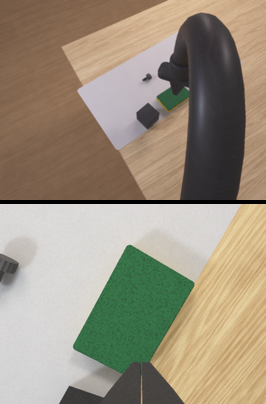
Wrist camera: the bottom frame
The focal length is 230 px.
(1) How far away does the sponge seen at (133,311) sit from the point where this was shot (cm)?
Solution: About 20.2cm.
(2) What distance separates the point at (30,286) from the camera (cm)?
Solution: About 22.4cm.
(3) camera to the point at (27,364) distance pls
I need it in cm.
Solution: About 23.4cm.
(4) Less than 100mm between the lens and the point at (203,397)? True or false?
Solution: False.
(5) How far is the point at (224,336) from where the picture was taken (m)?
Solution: About 0.231m.
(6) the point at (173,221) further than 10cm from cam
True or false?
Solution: True.
